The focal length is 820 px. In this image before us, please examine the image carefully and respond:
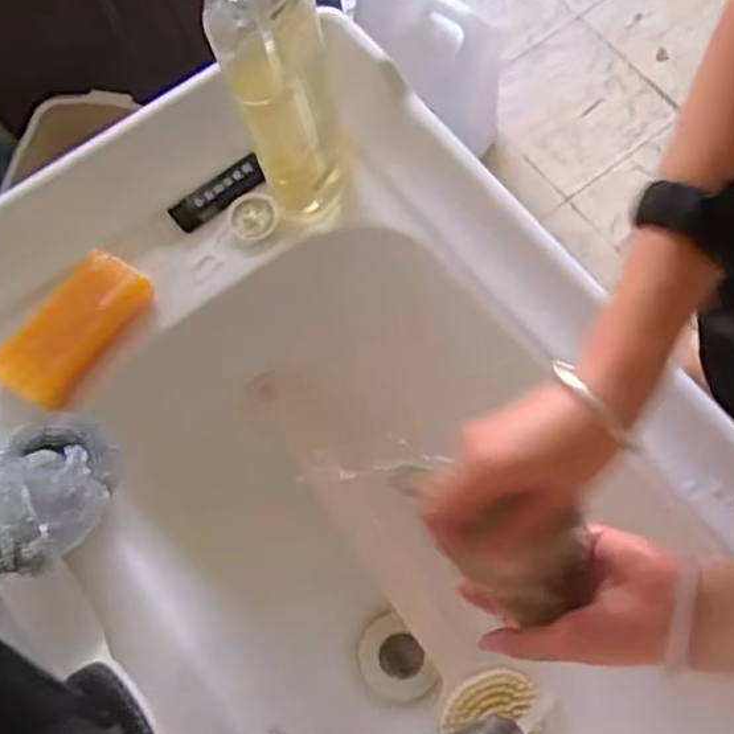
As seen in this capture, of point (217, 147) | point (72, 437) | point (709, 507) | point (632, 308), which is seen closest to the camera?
point (632, 308)

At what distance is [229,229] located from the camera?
0.620 metres

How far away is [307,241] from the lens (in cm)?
61.4

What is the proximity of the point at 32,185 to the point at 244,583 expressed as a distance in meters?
0.326

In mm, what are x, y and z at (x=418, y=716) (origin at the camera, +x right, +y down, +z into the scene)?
(39, 258, 604)

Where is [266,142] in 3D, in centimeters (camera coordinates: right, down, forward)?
(-6.5, -14.9, 55.5)

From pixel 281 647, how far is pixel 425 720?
0.396ft

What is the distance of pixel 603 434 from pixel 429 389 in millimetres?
290

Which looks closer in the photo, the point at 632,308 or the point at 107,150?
the point at 632,308

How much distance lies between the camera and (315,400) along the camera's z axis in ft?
2.174

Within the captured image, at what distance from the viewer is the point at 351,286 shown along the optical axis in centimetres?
63.5

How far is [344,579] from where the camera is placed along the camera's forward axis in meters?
0.655

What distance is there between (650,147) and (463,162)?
87.5cm

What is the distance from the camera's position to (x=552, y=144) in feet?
4.442

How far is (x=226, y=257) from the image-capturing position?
0.617 metres

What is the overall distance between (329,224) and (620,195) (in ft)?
2.893

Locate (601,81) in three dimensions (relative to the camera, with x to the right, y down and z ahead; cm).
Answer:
(43.0, -52.5, 146.7)

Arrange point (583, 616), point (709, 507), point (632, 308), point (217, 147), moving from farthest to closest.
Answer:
point (217, 147) → point (709, 507) → point (583, 616) → point (632, 308)

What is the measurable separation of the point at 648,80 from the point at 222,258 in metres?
1.132

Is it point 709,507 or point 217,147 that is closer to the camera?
point 709,507

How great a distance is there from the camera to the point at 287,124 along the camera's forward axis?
54.9 centimetres

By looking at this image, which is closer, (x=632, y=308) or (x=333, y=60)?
(x=632, y=308)

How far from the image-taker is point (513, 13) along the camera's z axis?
4.997 feet
